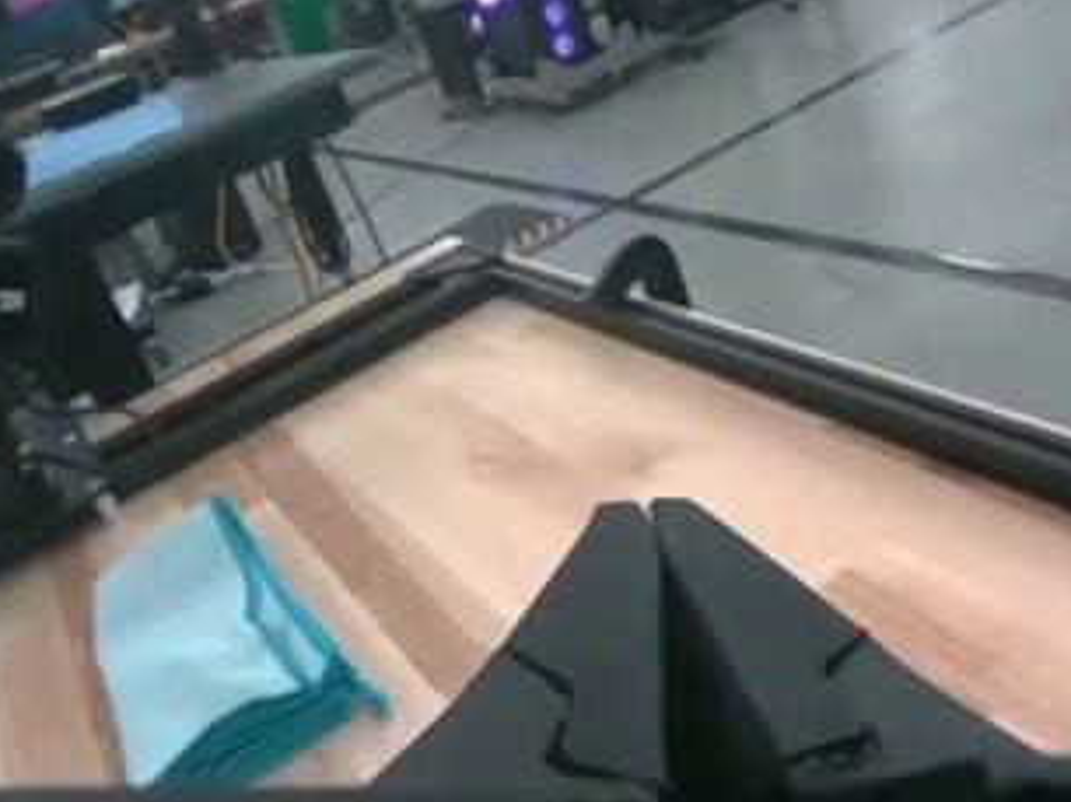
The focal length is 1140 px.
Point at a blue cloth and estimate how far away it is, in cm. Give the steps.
Position in the image: (232, 681)
Opposite edges: (116, 719), (300, 604)
Size in pixels = √((300 - 116)² + (719 - 604)²) = 217 px
Physical size ≈ 9.4 cm
Depth = focal length · physical size / size in pixels = 1140 · 9.4 / 217 = 49.4 cm
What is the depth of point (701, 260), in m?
3.101
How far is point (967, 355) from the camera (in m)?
2.252
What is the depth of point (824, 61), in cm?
423.2
